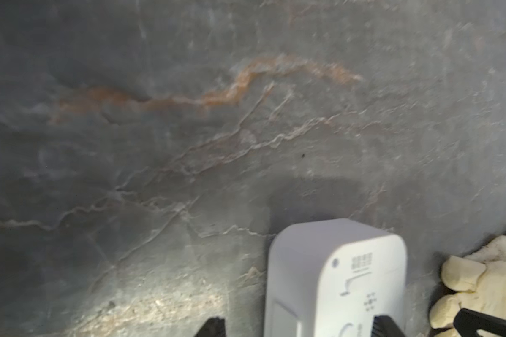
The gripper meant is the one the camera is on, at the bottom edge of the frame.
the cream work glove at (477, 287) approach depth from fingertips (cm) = 18
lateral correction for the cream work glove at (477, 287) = right
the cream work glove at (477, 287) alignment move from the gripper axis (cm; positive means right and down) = (22, 18)
